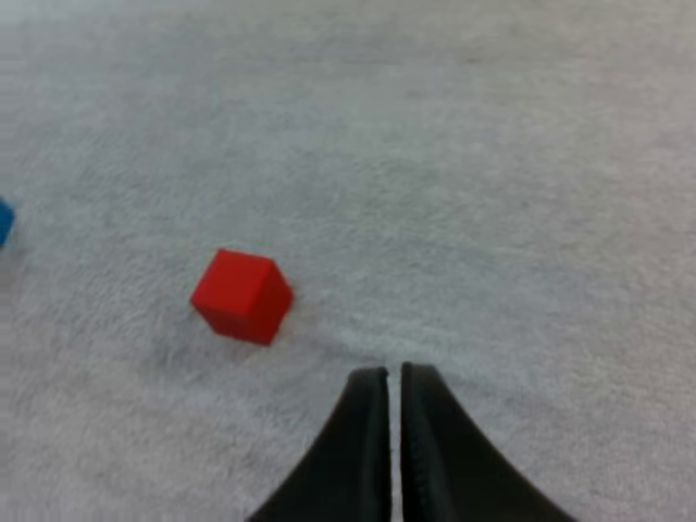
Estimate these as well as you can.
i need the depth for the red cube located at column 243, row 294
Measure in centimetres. Depth: 35.0 centimetres.
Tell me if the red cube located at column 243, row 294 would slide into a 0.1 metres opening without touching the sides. yes
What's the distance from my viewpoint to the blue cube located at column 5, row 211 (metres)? It's roughly 0.487 metres from the lens.
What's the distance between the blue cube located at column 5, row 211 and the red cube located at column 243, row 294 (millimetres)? About 245 millimetres, straight-line.
